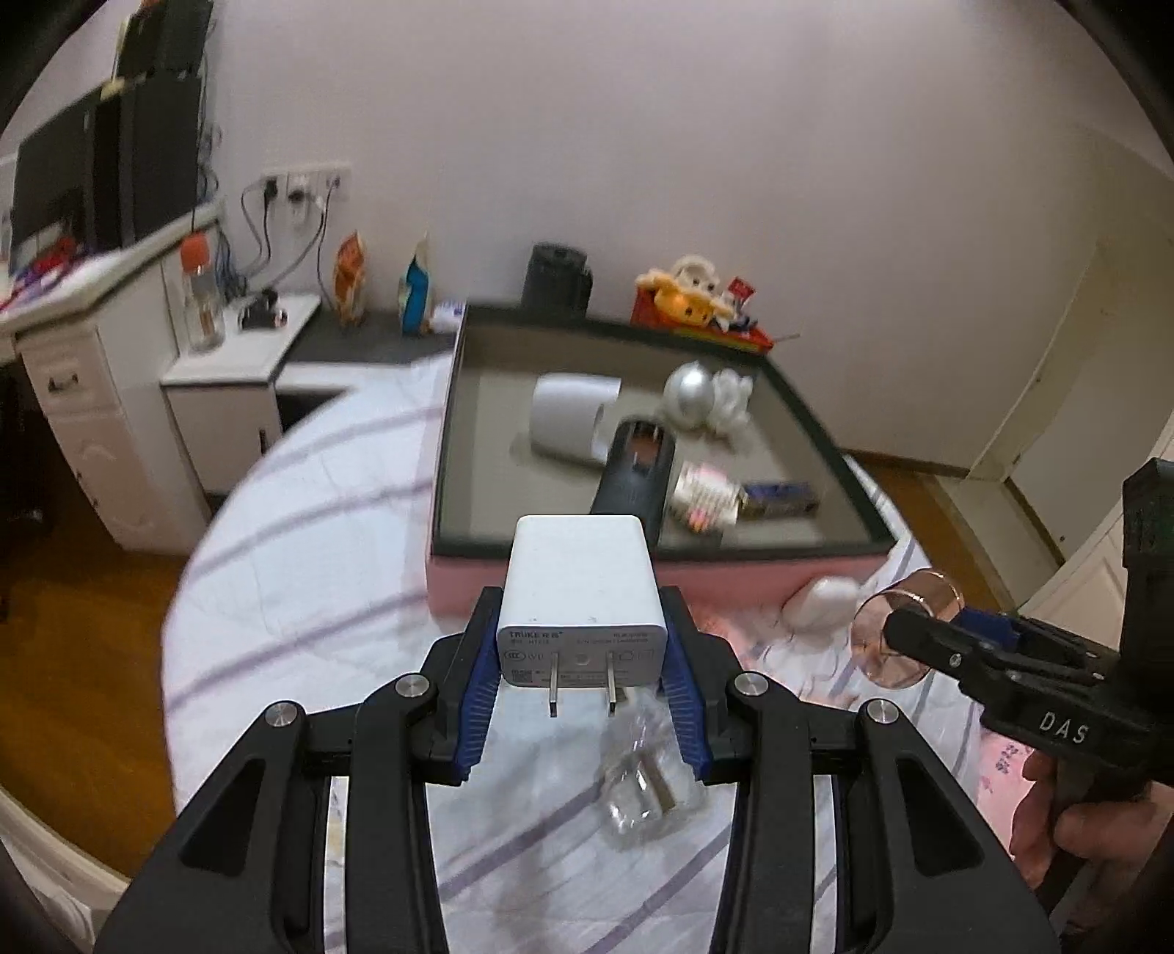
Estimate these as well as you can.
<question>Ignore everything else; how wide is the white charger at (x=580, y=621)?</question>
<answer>3.6 centimeters</answer>
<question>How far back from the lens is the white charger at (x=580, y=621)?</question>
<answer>9.5 centimeters</answer>
